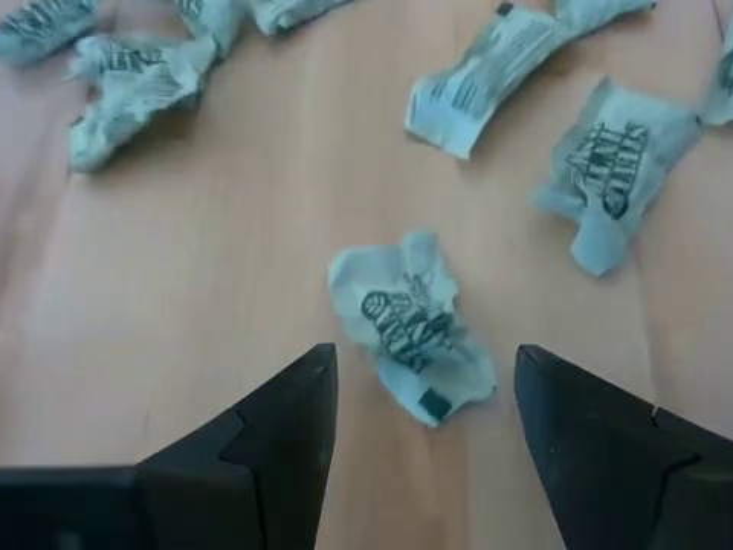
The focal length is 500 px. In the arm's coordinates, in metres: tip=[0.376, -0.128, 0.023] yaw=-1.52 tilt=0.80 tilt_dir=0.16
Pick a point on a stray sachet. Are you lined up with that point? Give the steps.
Stray sachet: pixel (390, 281)
Spot straight below the gripper: (430, 376)
Offset right in the picture ~ -0.010 m
Offset up in the picture ~ 0.026 m
Picture right, in the arm's axes = (cos(yaw), sin(yaw)) = (cos(-1.52), sin(-1.52)) = (0.051, -0.999)
Picture up, in the arm's axes = (-sin(yaw), cos(yaw)) = (0.999, 0.051)
Move = offset right * picture right + offset up * picture up = -0.010 * (0.051, -0.999) + 0.026 * (0.999, 0.051) = (0.025, 0.011) m
Target = tip + move = (0.376, -0.128) + (0.025, 0.011) = (0.401, -0.117) m
Length of the move = sqrt(0.025**2 + 0.011**2) = 0.027 m
Lined up (within 0.02 m)? 0.027 >= 0.02, so no
